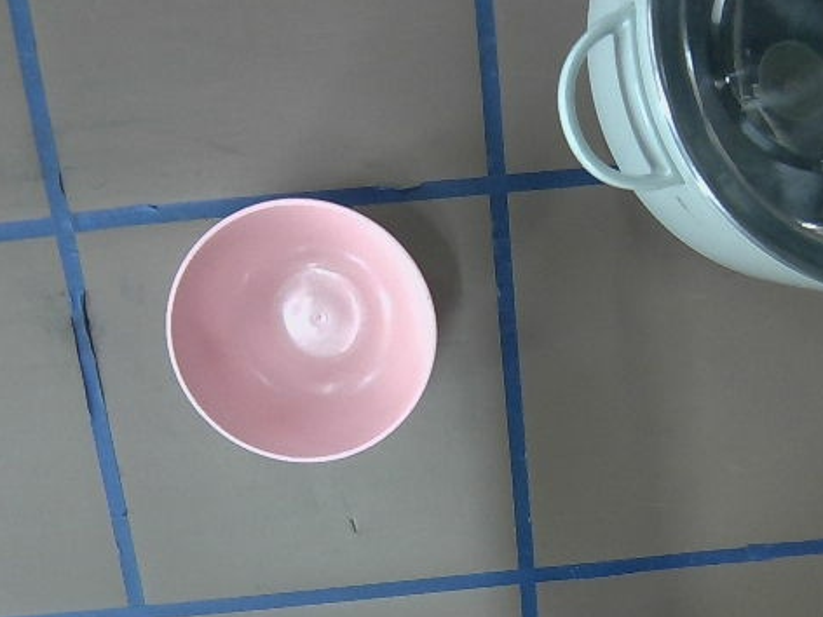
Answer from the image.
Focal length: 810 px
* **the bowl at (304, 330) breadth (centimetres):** 13.3
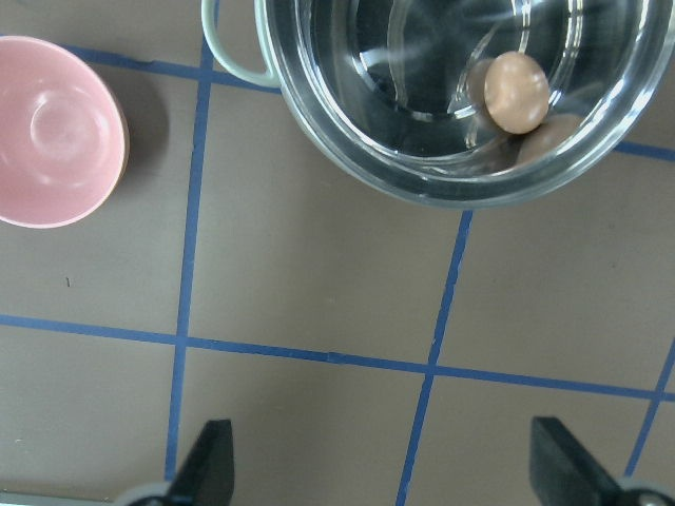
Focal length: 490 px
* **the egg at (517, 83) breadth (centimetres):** 4.3
